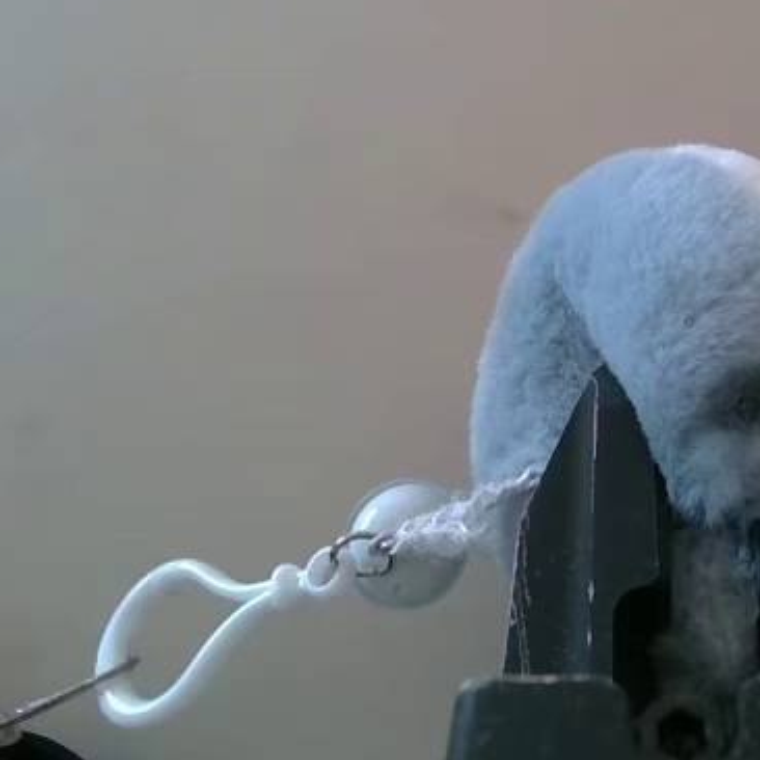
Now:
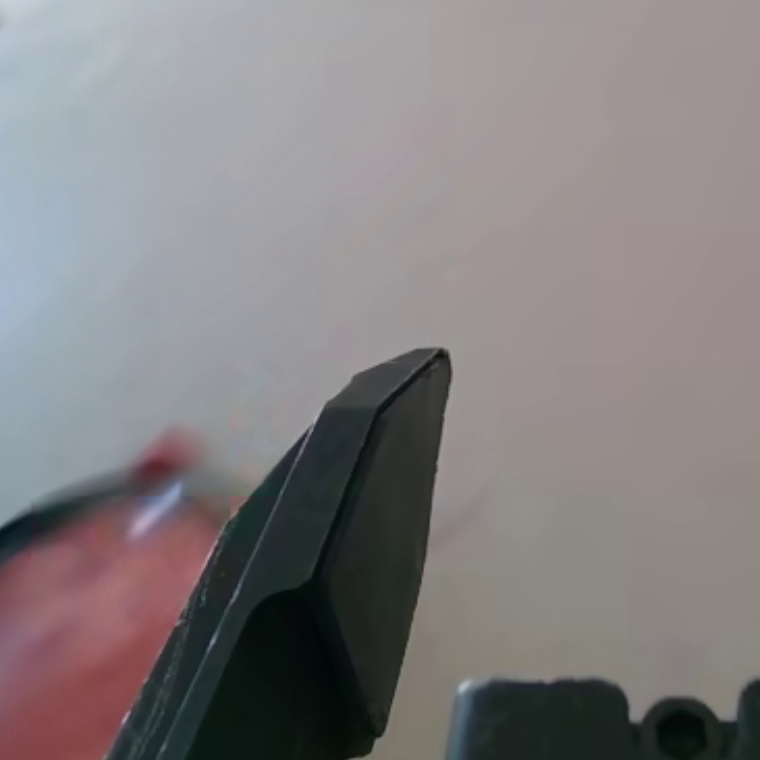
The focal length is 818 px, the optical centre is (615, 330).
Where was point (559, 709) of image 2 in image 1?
on the gripper
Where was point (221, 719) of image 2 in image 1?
on the gripper
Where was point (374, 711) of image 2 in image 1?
on the gripper
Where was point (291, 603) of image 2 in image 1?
on the gripper
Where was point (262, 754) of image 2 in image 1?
on the gripper
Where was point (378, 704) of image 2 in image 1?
on the gripper
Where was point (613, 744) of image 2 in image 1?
on the gripper
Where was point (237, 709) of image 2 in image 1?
on the gripper
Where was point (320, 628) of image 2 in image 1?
on the gripper
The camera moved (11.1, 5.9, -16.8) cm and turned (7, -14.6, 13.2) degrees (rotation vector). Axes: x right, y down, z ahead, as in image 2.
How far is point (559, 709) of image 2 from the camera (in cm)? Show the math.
Same point in image 1: it moves with the camera, so can't triangulate
Estimated depth ≈ 6.2 cm
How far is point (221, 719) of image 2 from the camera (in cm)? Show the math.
Same point in image 1: it moves with the camera, so can't triangulate
Estimated depth ≈ 6.6 cm
